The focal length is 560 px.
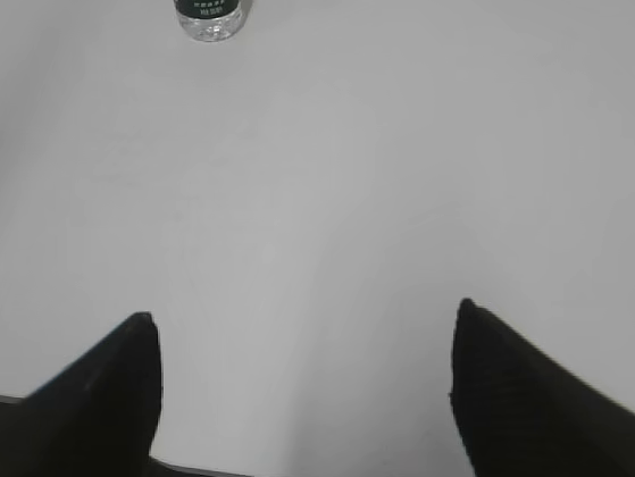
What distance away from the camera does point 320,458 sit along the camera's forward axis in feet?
1.040

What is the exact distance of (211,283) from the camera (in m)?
0.377

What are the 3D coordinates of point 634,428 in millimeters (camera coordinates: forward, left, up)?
(76, -42, -25)

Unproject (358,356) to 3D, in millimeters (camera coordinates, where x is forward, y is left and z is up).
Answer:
(349, -25, -73)

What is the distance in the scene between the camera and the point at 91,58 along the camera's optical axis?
50.3cm

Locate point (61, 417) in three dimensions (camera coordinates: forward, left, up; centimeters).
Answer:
(7.9, 3.6, -2.5)

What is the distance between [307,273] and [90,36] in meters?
0.328

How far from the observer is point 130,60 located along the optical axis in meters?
0.502

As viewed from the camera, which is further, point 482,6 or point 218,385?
point 482,6

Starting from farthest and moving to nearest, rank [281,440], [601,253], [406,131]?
1. [406,131]
2. [601,253]
3. [281,440]

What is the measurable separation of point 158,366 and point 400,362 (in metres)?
0.248

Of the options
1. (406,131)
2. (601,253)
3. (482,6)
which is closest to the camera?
(601,253)

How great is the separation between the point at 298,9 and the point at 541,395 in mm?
523

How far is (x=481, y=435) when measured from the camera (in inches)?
4.19

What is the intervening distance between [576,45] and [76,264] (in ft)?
1.516

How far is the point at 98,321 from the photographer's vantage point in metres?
0.362

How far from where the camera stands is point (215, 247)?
0.392 m

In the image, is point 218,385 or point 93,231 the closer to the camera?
point 218,385

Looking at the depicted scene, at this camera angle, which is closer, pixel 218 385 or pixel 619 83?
pixel 218 385

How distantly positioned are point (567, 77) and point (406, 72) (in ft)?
0.454

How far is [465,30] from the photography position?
1.715 feet

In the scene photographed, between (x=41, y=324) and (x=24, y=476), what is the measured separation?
0.329m

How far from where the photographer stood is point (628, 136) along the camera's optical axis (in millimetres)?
447
